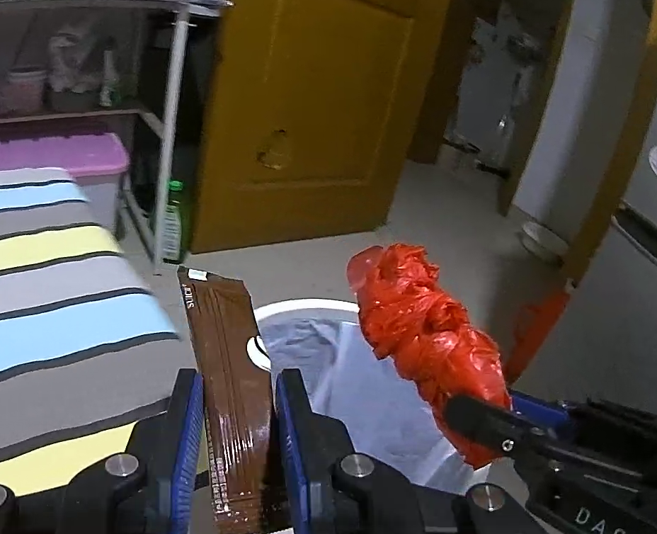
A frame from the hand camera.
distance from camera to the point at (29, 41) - 91 centimetres.
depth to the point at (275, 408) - 12 centimetres.
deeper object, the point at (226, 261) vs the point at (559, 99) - The point at (559, 99).
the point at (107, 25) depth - 99 centimetres.
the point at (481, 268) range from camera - 177 centimetres.
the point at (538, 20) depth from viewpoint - 290 centimetres.
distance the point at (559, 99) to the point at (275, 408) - 256 centimetres.
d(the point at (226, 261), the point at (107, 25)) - 80 centimetres.
